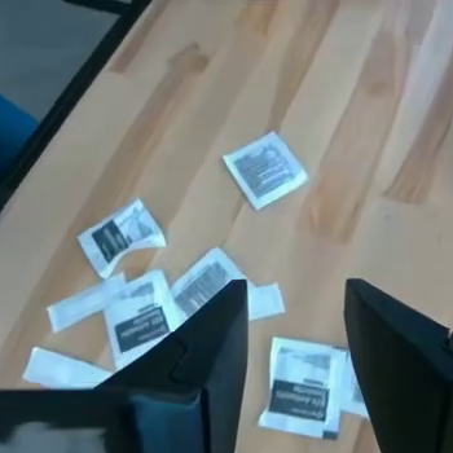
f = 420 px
The plain white packet at (126, 233) is located 24.6 cm from the end effector's fingertips.
